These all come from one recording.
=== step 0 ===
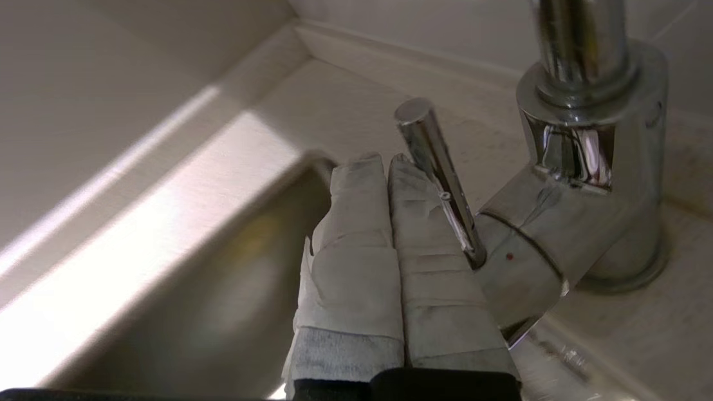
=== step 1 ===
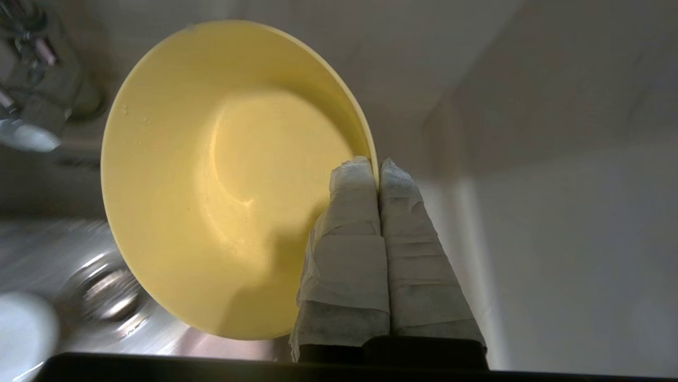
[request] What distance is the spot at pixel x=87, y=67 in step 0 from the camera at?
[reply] 0.463 metres from the camera.
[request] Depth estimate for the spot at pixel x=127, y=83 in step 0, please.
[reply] The depth is 0.491 metres.
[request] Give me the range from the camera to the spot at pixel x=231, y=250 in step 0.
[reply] Roughly 0.422 metres.
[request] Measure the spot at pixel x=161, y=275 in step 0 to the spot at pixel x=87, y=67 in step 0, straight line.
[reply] About 0.263 metres, straight-line.
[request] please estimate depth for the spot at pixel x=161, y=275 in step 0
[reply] Roughly 0.413 metres from the viewpoint.
